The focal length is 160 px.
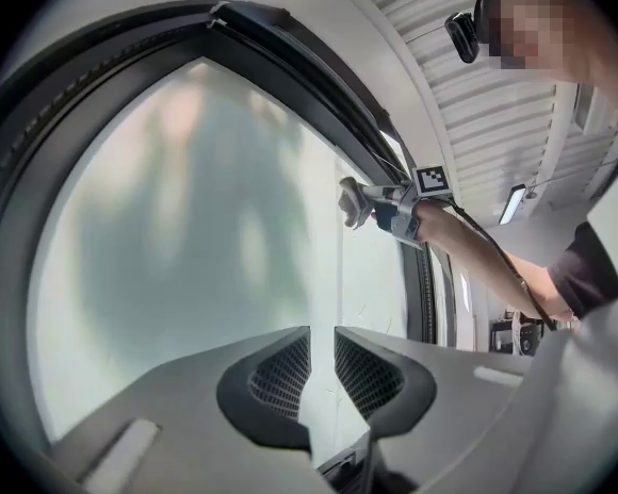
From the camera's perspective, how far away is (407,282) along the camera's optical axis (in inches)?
20.61

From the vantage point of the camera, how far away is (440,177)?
223 mm

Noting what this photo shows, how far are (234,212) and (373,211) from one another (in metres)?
0.284

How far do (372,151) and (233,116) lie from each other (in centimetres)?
33.3

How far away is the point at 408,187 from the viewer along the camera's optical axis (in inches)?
10.13

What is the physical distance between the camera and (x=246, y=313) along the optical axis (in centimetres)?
17.1

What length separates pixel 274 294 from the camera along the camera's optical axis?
0.200 m

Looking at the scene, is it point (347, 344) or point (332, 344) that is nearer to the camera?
point (347, 344)

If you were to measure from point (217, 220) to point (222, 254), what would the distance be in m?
0.040

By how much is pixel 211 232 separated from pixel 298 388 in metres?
0.169

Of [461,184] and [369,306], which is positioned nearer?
[369,306]

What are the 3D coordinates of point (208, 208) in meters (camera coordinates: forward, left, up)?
(0.166, 0.115, 0.044)

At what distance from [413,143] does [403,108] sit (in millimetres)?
375

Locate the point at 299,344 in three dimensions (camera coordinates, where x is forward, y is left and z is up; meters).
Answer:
(0.094, 0.006, -0.063)

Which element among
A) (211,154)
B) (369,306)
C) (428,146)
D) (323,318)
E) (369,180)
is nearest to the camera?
(211,154)

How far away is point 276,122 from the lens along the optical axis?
26.5cm

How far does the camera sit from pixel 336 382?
0.228 meters

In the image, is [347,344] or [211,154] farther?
[211,154]

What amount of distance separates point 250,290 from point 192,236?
0.087 metres

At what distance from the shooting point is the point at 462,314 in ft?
5.936

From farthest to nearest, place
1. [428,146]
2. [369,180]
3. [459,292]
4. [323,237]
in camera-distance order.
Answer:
[459,292] → [428,146] → [369,180] → [323,237]

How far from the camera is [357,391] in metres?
0.077

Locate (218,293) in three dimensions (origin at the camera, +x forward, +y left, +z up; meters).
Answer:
(0.157, 0.096, -0.049)
